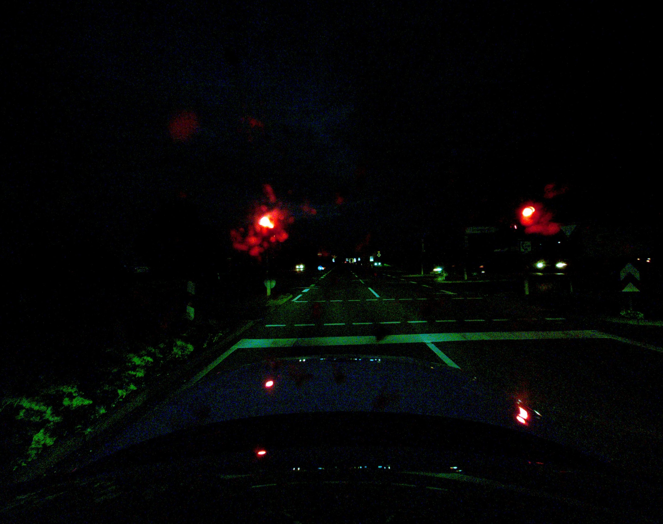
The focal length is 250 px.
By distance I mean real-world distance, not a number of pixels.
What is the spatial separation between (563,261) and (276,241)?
25927 millimetres

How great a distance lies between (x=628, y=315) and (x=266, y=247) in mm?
11222

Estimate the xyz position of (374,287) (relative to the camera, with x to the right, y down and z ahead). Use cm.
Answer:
(218, 156, 1421)

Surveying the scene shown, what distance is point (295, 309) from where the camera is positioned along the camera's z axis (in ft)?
27.0

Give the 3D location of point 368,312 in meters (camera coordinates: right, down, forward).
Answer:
(0.98, 1.53, 7.48)

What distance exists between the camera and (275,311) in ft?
25.5

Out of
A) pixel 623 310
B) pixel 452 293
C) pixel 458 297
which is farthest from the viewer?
pixel 452 293

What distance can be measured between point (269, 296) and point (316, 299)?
2.01m

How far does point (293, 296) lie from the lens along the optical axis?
1119cm

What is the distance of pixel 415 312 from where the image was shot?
23.8 feet

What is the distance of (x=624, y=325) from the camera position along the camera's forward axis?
5.59 m

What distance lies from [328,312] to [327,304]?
1.53m

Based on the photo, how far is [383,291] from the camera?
1264 centimetres

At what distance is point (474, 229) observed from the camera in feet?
57.6

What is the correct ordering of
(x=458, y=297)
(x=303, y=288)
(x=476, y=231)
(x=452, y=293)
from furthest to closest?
(x=476, y=231) → (x=303, y=288) → (x=452, y=293) → (x=458, y=297)

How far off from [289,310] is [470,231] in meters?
15.0

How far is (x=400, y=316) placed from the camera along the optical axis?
6.85 m

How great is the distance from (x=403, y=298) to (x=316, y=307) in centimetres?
388

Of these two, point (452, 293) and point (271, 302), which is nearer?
point (271, 302)

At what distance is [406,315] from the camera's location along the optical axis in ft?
22.6

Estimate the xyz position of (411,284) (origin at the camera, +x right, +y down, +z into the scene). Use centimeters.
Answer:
(498, 154, 1637)

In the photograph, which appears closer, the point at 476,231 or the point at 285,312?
the point at 285,312
